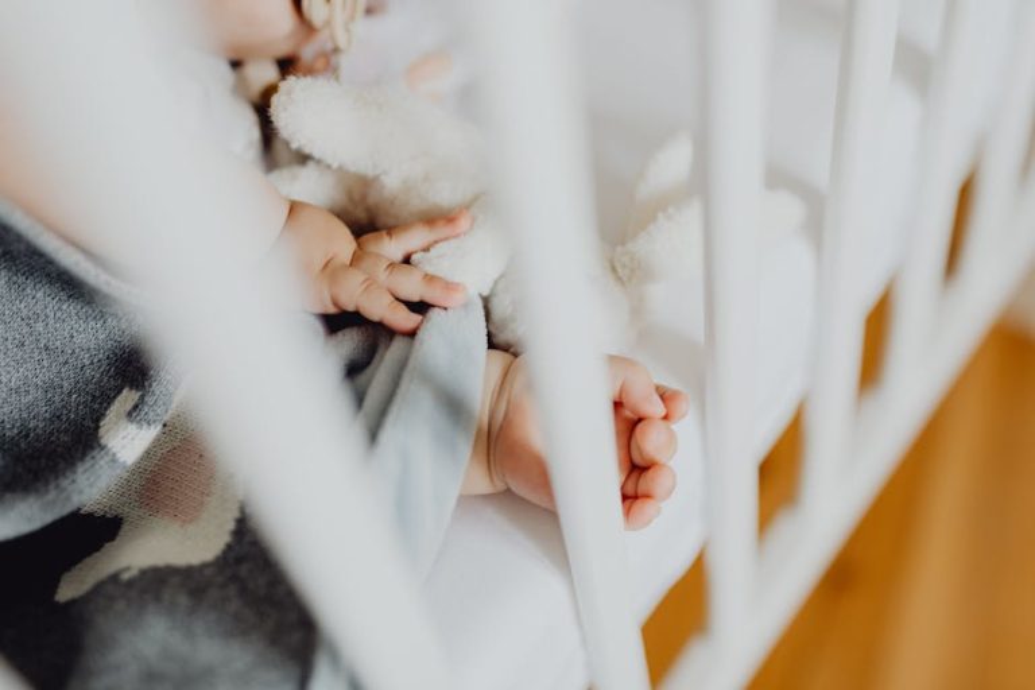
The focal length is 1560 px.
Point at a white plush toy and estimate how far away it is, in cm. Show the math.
Pixel: (449, 175)
Edge pixels: (275, 123), (793, 228)
Size in the image = √((793 - 275)² + (228 - 123)²) = 529 px
Actual size ≈ 18.0 cm
Depth = focal length × actual size / size in the image = 1560 × 18.0 / 529 = 53.1 cm
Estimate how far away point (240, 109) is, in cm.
55.9
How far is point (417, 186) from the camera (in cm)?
53.2
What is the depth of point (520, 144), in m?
0.34
